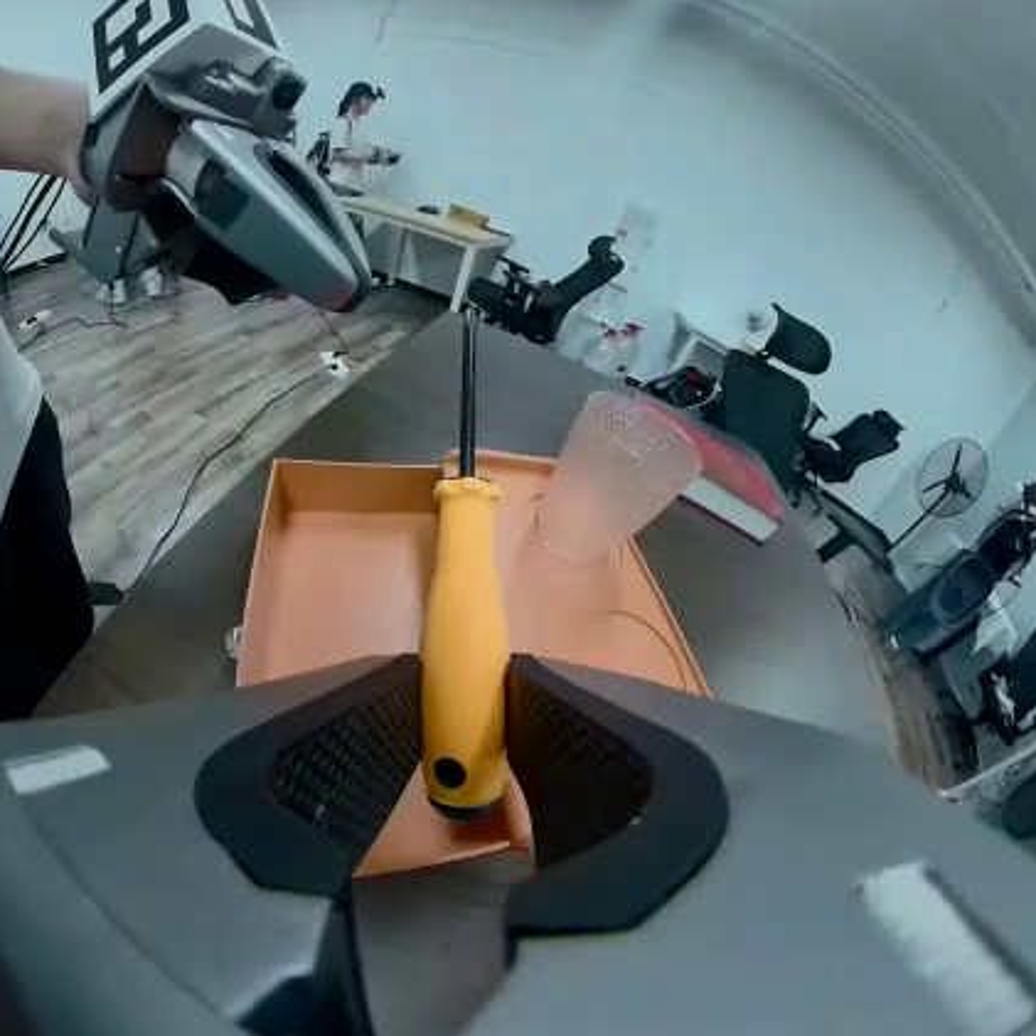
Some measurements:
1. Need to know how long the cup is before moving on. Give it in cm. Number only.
11.6
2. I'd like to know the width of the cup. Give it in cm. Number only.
6.6
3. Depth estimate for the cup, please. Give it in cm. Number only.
18.1
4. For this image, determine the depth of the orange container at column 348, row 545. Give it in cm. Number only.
27.3
